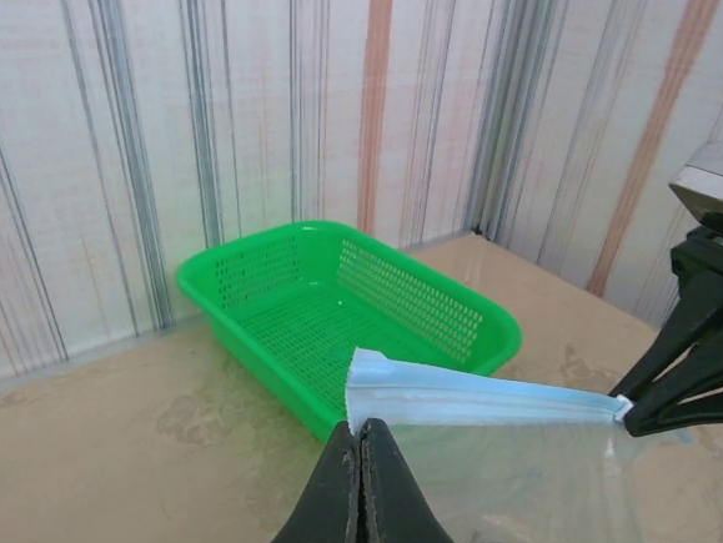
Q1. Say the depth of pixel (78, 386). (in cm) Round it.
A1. Around 54cm.

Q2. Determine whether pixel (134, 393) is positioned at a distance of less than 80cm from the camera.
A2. yes

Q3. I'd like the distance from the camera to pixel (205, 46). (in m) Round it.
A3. Looks like 0.55m.

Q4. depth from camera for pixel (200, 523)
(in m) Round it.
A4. The depth is 0.42m.

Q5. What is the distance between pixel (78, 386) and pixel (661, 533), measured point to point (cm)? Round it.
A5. I'd say 61cm.

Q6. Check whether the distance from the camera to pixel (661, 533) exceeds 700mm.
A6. no

